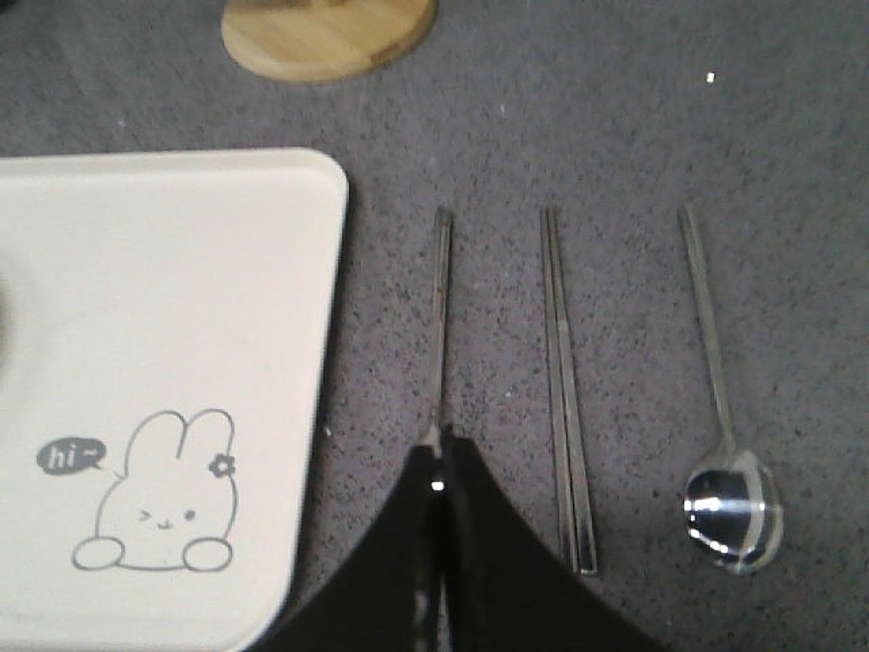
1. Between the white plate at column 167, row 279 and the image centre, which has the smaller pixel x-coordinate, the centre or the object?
The object.
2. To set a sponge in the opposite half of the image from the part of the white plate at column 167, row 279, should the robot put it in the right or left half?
Right.
